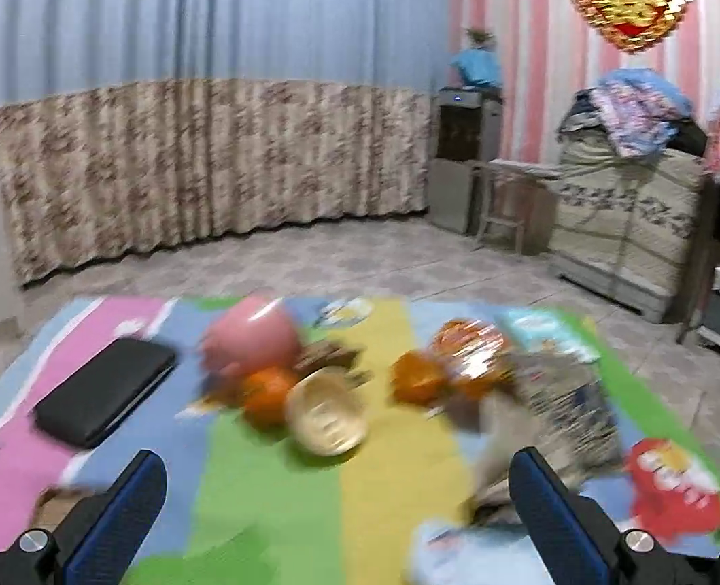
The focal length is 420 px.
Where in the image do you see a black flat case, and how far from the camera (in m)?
[108, 390], 0.312 m

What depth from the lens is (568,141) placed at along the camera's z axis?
196.9cm

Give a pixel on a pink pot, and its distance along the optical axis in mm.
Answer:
(254, 332), 332 mm

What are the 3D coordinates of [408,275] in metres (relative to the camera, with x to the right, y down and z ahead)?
(0.235, -0.086, 2.042)

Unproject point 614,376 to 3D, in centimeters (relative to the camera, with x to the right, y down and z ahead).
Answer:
(29.6, 8.9, 41.6)

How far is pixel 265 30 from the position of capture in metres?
2.06

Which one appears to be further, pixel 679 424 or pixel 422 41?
pixel 422 41

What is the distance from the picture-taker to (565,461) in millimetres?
251

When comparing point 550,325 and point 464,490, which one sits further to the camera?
point 550,325

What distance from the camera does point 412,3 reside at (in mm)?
2516

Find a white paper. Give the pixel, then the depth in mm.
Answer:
(478, 567), 200 mm

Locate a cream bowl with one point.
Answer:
[327, 412]

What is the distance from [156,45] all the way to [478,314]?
2.15 metres

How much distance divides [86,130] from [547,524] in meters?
2.30

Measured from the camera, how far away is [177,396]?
0.34m

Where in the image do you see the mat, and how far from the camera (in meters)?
(281, 557), 0.206 meters

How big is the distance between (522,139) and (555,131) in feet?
0.89

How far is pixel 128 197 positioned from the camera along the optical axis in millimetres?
1951

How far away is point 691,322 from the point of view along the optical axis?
5.784ft

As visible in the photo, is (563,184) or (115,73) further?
(563,184)

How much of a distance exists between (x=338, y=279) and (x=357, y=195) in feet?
3.71

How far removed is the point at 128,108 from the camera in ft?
5.80
